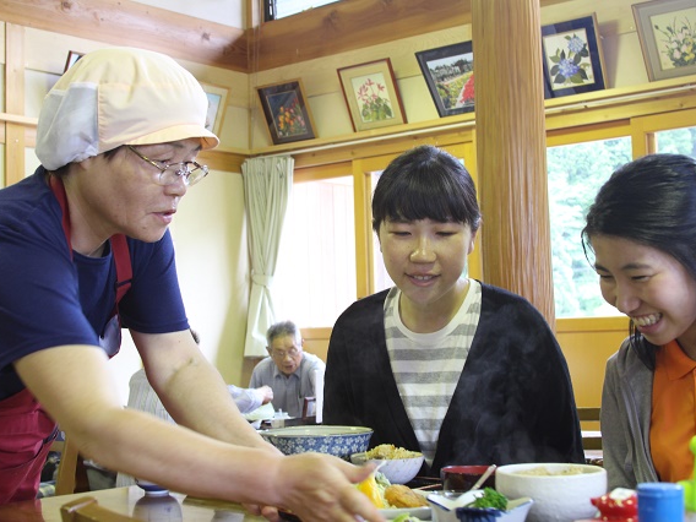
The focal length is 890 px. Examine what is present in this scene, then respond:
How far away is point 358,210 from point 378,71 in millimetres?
1102

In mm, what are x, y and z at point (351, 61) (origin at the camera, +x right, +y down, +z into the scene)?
(25, -1603, 7148)

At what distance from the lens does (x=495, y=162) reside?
2.75 m

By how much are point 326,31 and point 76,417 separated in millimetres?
6349

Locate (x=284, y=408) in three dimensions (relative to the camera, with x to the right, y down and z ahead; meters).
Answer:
(-0.45, 1.04, 6.27)

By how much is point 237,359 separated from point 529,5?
215 inches

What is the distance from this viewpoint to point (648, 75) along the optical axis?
569 centimetres

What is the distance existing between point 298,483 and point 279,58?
22.3 feet

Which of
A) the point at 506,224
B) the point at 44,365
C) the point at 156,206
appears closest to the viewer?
the point at 44,365

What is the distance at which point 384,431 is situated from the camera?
2070 mm

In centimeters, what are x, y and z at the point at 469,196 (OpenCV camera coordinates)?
(28, -15, 203)

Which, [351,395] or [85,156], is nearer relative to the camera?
[85,156]

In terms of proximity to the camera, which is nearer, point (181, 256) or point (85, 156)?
point (85, 156)

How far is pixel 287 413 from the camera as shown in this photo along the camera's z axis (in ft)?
18.9

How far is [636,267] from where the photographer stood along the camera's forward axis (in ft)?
5.11

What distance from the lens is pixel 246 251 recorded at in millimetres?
7920

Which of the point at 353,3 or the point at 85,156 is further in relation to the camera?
the point at 353,3

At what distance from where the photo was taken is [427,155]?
2079 millimetres

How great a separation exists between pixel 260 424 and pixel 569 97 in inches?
119

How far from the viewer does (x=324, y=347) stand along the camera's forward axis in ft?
24.2

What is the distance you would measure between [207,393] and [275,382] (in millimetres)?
4596

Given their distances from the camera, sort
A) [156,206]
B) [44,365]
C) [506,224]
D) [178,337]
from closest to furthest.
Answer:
[44,365] < [156,206] < [178,337] < [506,224]

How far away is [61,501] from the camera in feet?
5.76
